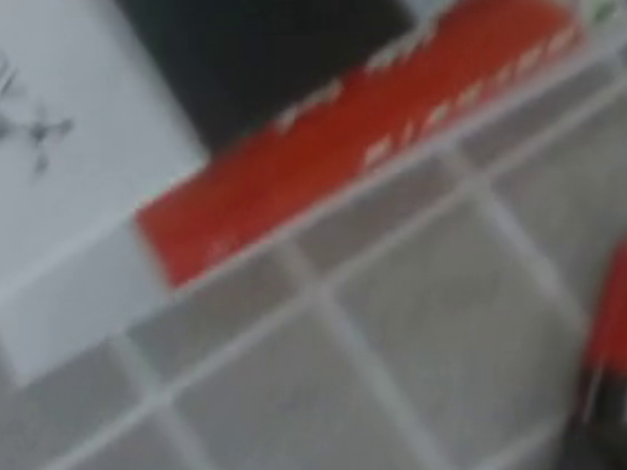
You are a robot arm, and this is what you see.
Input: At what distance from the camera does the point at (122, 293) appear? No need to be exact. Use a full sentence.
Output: The camera depth at the point at (122, 293) is 11 inches.
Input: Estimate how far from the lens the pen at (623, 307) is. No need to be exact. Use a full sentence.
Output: The distance from the camera to the pen at (623, 307) is 11 inches.
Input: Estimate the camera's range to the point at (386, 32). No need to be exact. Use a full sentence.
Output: The point at (386, 32) appears at a camera distance of 11 inches.
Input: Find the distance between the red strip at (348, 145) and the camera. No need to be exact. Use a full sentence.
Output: From the viewpoint of this photo, the red strip at (348, 145) is 11 inches away.
